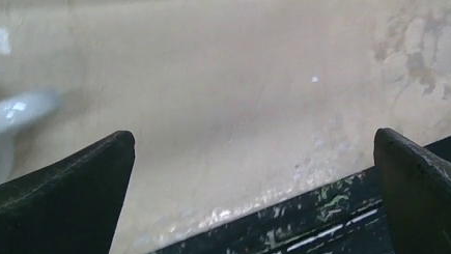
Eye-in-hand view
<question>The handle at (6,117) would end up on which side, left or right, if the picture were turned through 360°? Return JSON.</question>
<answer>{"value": "left"}</answer>
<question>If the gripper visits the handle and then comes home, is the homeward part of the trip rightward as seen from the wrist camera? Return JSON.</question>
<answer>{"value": "yes"}</answer>
